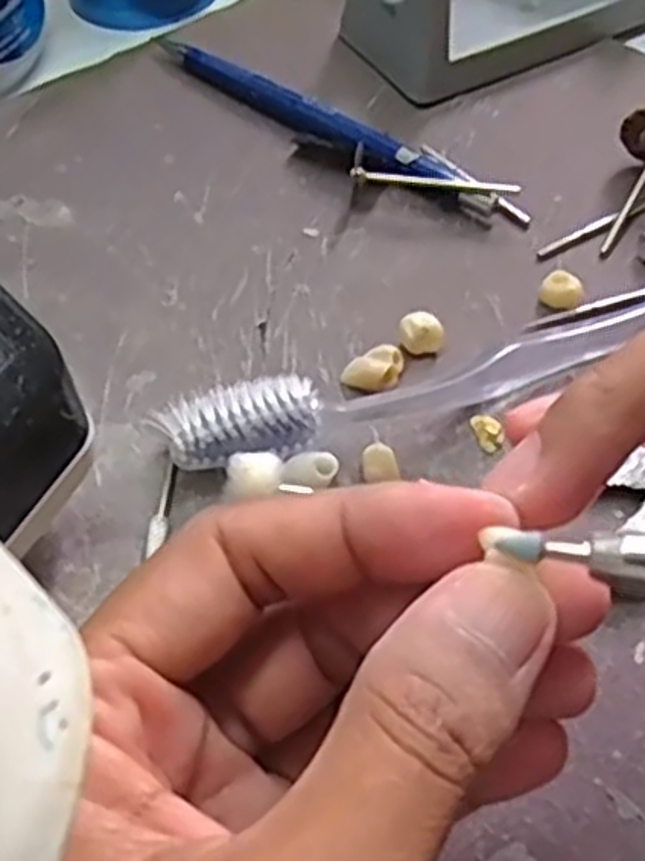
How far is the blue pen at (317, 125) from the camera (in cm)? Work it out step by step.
Edge pixels: (158, 41), (505, 193)
Actual span parallel to the image plane ≈ 11.8 cm
Span in pixels = √((505 - 158)² + (193 - 41)²) = 379 px
Focal length ≈ 950 px
Distance = focal length × actual span / span in pixels = 950 × 11.8 / 379 = 29.6 cm
